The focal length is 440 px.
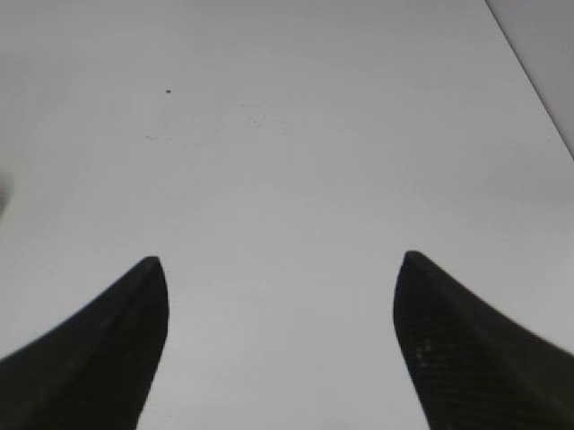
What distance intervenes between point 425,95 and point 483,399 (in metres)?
0.430

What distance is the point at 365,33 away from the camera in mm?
531

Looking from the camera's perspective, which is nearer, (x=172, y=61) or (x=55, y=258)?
(x=55, y=258)

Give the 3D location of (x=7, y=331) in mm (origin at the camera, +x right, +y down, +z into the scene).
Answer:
(-202, 96, 319)

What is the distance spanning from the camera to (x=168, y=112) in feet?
1.483

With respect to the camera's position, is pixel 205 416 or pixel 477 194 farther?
pixel 477 194

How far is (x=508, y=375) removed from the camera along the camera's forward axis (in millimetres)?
69

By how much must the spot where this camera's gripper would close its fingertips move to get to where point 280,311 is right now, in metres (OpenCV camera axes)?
(-0.005, 0.059, 0.207)

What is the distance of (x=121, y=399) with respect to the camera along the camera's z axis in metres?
0.089

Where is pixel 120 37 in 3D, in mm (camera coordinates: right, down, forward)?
(-200, -193, 528)

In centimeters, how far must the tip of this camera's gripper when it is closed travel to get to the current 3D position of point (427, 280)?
3.9

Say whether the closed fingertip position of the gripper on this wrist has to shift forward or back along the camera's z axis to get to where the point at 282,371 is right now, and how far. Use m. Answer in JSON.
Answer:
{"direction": "forward", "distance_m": 0.182}

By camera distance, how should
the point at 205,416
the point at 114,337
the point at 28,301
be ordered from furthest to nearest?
the point at 28,301, the point at 205,416, the point at 114,337

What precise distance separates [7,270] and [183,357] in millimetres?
161

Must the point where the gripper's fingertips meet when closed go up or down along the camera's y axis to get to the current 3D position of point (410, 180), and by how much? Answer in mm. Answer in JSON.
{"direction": "up", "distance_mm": 42}

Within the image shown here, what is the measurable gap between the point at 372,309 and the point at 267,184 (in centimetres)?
14.4

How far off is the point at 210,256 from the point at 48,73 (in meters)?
0.304

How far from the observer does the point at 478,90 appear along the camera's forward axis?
0.470 metres

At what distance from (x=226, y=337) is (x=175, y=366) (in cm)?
3.9

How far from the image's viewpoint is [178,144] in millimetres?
426

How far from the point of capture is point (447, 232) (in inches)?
14.48

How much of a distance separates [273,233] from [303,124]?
131mm

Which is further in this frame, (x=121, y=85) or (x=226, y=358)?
(x=121, y=85)

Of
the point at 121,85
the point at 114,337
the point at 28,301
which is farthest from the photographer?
the point at 121,85

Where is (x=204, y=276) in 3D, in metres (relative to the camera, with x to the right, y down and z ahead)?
(-0.067, 0.061, 0.345)

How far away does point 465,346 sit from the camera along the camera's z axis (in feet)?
0.276

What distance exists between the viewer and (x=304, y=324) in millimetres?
322
